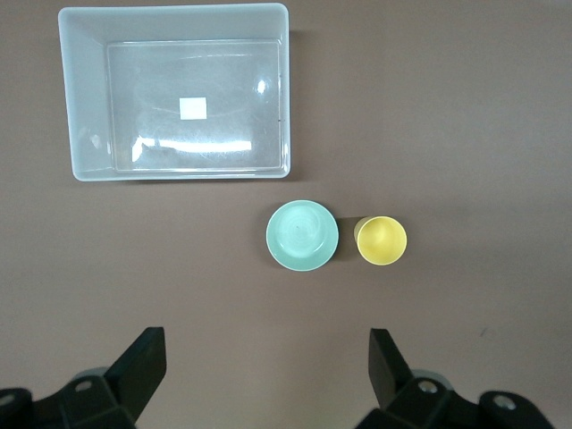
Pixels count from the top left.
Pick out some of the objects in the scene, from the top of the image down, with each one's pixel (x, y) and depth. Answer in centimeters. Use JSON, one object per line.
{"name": "clear plastic bin", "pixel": [195, 91], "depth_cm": 58.5}
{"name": "turquoise bowl", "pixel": [302, 235], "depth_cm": 61.9}
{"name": "yellow cup", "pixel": [381, 240], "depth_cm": 59.2}

